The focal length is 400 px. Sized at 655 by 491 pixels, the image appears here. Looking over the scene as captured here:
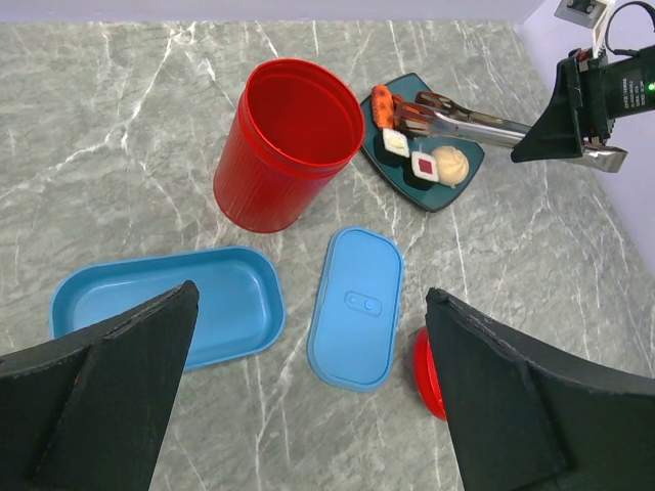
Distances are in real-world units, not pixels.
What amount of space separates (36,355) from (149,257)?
293 mm

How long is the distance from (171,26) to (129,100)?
125mm

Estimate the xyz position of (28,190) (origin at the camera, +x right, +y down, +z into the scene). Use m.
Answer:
(-0.275, -0.053, 0.366)

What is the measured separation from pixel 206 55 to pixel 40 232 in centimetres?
28.3

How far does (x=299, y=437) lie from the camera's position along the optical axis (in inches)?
15.46

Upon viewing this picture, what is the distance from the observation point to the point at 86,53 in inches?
16.92

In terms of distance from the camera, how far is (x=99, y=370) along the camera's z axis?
0.09 m

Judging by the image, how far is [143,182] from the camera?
0.41 m

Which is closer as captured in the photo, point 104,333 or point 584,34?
point 104,333

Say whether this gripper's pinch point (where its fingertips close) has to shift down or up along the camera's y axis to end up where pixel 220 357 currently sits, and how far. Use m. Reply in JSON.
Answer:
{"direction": "down", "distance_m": 0.087}

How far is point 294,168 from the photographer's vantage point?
1.045ft

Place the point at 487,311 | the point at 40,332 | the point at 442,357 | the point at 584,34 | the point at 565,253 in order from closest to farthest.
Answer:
the point at 442,357 < the point at 40,332 < the point at 487,311 < the point at 565,253 < the point at 584,34

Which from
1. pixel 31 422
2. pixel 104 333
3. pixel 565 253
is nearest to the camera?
pixel 31 422

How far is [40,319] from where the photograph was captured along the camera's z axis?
13.32 inches

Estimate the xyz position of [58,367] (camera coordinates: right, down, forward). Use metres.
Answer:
(-0.050, 0.023, 0.075)

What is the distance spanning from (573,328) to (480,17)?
1.954ft

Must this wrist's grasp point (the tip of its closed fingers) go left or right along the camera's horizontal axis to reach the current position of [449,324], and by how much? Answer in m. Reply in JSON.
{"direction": "right", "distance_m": 0.043}

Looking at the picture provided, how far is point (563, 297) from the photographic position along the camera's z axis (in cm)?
61.3

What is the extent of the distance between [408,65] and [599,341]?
52.6cm

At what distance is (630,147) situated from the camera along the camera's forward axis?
2.444 feet

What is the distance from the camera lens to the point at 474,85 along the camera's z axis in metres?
0.70

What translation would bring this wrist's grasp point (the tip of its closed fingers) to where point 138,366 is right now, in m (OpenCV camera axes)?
(-0.044, 0.014, -0.044)

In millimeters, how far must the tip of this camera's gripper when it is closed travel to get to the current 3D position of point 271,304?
266

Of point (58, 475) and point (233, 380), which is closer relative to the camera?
point (58, 475)

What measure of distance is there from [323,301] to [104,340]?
356 millimetres

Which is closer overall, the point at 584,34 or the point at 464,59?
the point at 464,59

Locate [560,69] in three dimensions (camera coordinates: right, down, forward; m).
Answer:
(0.240, -0.183, 0.405)
